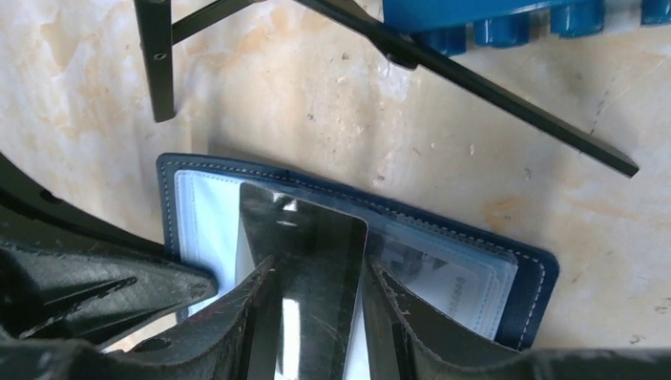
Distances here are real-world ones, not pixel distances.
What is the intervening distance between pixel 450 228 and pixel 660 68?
2.67 inches

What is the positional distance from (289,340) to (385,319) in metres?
0.095

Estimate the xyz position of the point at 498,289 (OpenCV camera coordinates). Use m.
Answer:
(0.050, 0.031, 0.126)

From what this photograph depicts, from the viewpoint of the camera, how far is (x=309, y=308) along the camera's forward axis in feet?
0.539

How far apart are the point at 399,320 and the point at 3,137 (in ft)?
1.232

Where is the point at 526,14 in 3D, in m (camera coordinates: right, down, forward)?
(0.042, -0.038, 0.092)

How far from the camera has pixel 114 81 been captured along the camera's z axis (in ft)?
0.731

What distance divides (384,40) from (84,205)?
265mm

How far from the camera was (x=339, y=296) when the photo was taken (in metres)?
0.156

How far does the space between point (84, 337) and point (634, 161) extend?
0.219 metres

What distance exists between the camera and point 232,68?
17.3cm

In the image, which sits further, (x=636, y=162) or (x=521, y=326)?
(x=521, y=326)

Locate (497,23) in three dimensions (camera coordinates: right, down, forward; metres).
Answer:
(0.035, -0.036, 0.089)

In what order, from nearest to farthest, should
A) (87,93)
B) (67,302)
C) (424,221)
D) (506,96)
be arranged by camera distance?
(506,96), (424,221), (67,302), (87,93)

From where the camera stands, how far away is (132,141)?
8.98 inches

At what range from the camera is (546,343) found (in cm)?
12.8

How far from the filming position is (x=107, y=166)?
0.249 meters

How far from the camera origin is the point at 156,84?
0.160 metres

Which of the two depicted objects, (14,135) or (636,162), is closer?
(636,162)

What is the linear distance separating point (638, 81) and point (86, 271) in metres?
0.202

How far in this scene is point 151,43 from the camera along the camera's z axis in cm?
13.1

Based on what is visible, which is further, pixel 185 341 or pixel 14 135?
pixel 14 135

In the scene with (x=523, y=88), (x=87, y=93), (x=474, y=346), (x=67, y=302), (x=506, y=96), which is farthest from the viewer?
(x=87, y=93)
